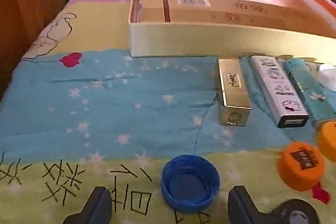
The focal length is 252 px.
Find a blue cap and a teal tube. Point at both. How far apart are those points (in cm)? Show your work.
Blue cap: at (190, 183), depth ≈ 13.4 cm
Teal tube: at (310, 90), depth ≈ 18.6 cm
Offset in the image plane ≈ 12.3 cm
Depth offset = 18.6 − 13.4 = 5.2 cm
Distance = √(offset in the image plane² + depth offset²) = √(12.3² + 5.2²) = 13.4 cm
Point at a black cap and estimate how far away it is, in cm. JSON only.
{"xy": [298, 219], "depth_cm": 11.2}
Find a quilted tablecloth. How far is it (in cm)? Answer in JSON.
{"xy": [91, 102], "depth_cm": 17.5}
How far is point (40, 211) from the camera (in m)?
0.118
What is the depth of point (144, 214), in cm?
12.3
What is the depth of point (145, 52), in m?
0.214
